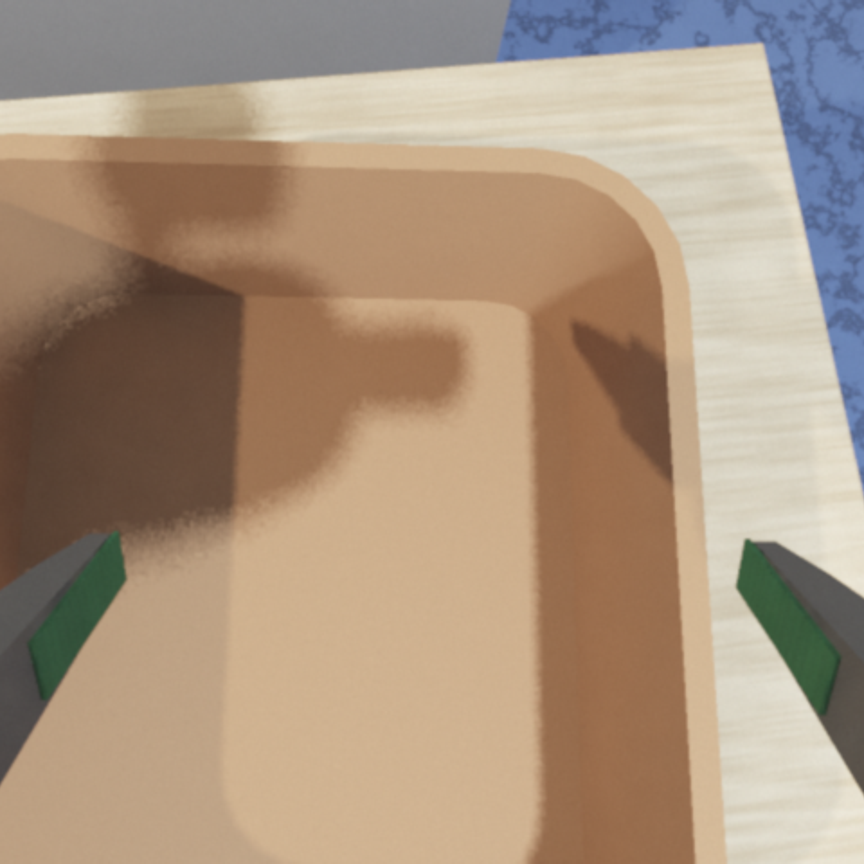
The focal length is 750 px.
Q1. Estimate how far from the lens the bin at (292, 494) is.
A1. 0.240 meters

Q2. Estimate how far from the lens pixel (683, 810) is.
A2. 0.153 meters

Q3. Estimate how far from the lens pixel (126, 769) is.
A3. 0.223 meters

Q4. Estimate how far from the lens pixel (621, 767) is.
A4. 0.190 meters

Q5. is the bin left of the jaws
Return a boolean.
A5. true

